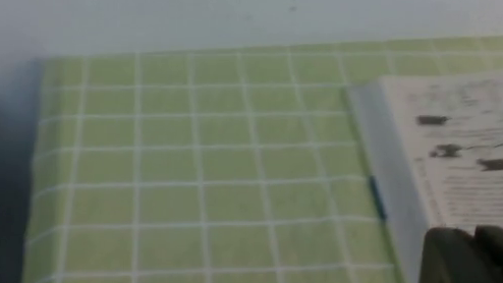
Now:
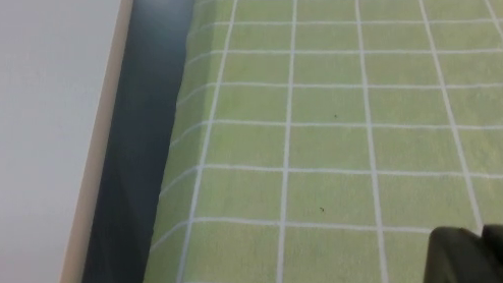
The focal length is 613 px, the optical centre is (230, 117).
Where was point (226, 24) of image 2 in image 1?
[68, 151]
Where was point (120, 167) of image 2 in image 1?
out of view
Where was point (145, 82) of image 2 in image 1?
out of view
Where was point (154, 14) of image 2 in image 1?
out of view
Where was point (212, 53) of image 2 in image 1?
[53, 187]
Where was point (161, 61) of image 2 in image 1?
[5, 152]
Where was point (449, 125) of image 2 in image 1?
[269, 268]
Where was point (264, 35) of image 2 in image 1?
[105, 163]
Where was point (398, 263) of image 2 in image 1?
out of view
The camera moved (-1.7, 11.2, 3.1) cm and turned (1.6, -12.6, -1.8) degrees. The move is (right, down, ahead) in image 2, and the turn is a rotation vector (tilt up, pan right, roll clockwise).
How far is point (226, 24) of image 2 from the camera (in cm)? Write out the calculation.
In image 1: (68, 151)
Lens distortion: small
Without the rotation = (68, 151) rotated by (-1.6, 12.6, 1.8) degrees = (205, 164)
Parallax in y = 164 - 24 = 140 px
Pixels from centre = 164 - 117 = 47 px
Depth = (focal length * move down - pixels from centre * move ahead) / parallax = (613 * 11.2 - 47 * 3.1) / 140 = (6865.6 - 145.7) / 140 = 6719.9 / 140 = 48.0 cm
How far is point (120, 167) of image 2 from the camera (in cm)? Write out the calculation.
In image 1: out of view, so can't triangulate
Depth by eye ≈ 75.8 cm
